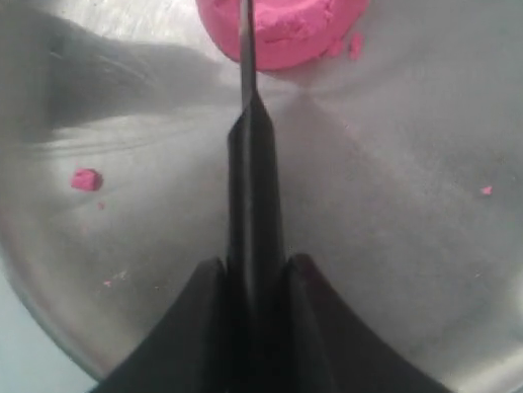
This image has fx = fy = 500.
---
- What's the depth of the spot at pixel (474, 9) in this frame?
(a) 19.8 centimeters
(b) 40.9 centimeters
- a
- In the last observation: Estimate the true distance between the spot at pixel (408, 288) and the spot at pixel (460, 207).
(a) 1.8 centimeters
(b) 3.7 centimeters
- b
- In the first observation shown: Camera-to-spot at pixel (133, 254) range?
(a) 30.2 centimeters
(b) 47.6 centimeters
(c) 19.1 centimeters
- c
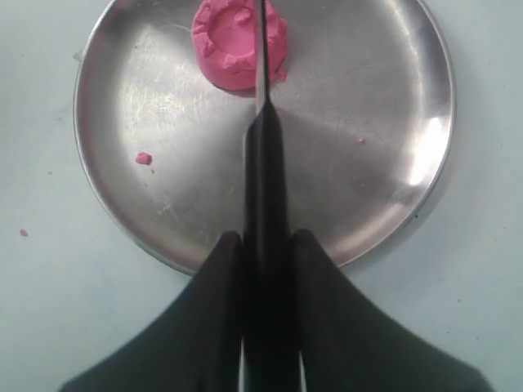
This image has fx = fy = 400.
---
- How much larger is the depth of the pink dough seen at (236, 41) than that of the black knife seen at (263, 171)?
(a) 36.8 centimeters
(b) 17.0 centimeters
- b
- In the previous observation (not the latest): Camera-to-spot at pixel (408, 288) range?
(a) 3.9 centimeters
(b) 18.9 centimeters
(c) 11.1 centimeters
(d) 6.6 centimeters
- b
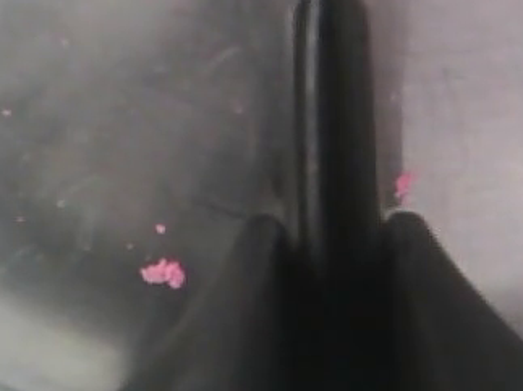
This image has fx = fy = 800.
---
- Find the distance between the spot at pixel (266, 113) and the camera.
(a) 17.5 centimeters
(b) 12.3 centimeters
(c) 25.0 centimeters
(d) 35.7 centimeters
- b
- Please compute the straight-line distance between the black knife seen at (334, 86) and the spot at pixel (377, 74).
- 1.1 centimeters
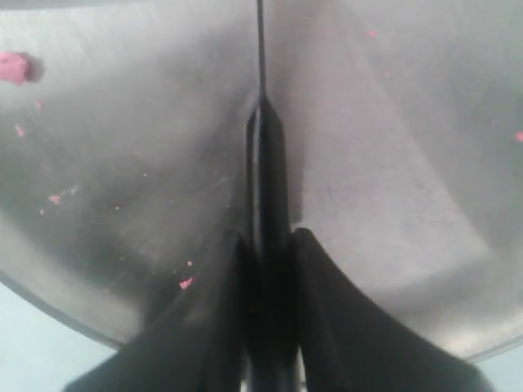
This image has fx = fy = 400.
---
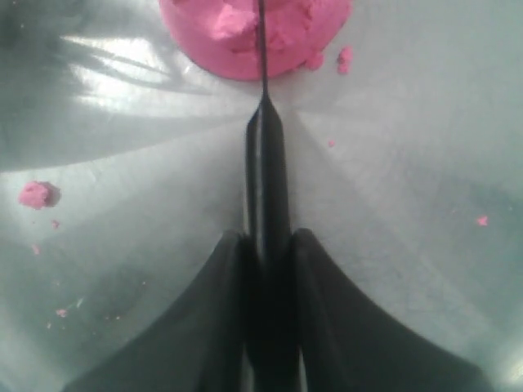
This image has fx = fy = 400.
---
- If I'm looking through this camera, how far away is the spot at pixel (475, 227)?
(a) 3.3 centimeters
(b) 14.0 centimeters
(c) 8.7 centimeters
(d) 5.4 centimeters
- b
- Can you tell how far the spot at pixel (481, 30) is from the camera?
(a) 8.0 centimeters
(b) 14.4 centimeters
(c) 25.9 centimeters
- b
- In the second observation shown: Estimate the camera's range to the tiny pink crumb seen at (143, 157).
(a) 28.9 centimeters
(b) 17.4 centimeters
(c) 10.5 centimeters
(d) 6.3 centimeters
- a
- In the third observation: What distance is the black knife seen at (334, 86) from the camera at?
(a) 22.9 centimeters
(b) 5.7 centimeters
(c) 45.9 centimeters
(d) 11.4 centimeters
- d
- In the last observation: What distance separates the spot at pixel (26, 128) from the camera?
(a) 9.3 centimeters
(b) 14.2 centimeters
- b
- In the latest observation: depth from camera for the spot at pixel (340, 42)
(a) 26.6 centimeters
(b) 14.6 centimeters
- b
